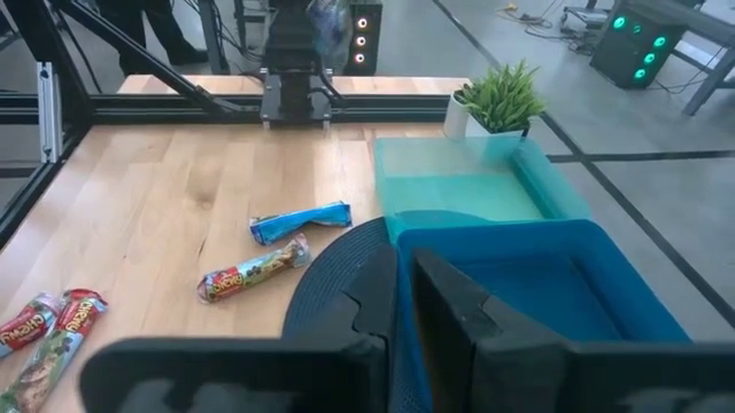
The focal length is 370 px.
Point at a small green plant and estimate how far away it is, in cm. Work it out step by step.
Pixel: (503, 102)
Endpoints: (468, 107), (534, 92)
Apparent span = sqrt((534 - 468)**2 + (107 - 92)**2) = 68 px
Real span ~ 10.2 cm
Distance from the camera = focal length * real span / apparent span = 370 * 10.2 / 68 = 55.5 cm
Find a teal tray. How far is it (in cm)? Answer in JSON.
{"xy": [488, 178], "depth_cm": 63.0}
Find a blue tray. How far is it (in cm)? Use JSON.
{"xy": [552, 265], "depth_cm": 49.5}
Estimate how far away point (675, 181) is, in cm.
233.1
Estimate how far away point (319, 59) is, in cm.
63.2
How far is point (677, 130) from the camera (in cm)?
284.7
